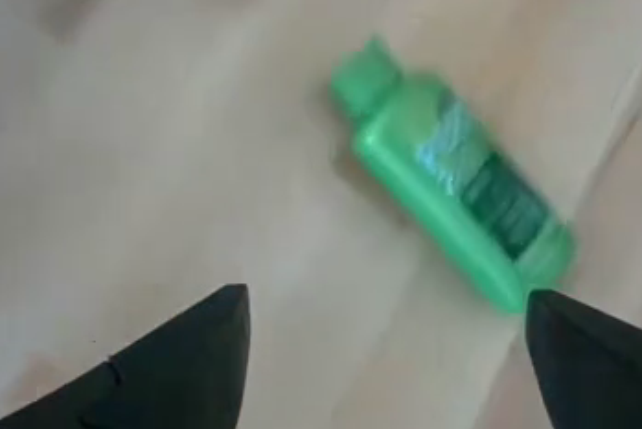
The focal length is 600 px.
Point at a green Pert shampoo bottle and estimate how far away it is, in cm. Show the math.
Position in the image: (424, 146)
Edge pixels: (409, 209), (488, 138)
Apparent size = sqrt((488 - 409)**2 + (209 - 138)**2) = 106 px
Real size ~ 3.4 cm
Distance from the camera = focal length * real size / apparent size = 600 * 3.4 / 106 = 19.2 cm
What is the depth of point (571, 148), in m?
0.231
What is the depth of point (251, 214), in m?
0.189
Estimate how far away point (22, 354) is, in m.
0.164
